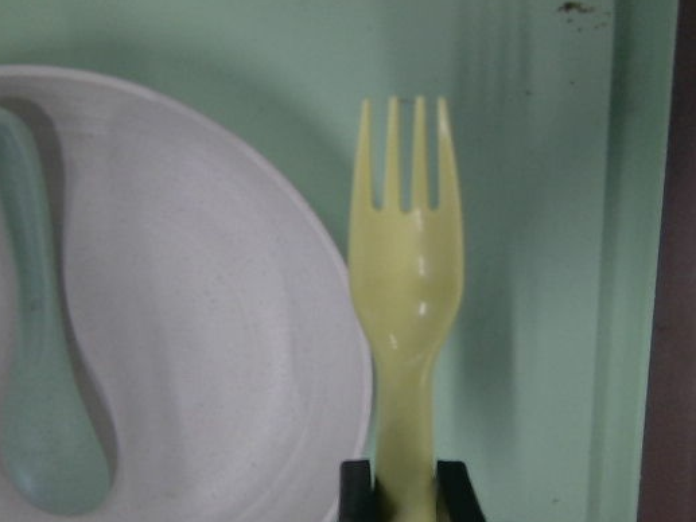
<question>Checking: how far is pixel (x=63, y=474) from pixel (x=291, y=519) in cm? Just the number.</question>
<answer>8.6</answer>
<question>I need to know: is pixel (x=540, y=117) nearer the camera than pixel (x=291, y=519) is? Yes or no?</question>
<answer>yes</answer>
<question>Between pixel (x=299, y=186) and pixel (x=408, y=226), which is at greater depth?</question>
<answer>pixel (x=299, y=186)</answer>
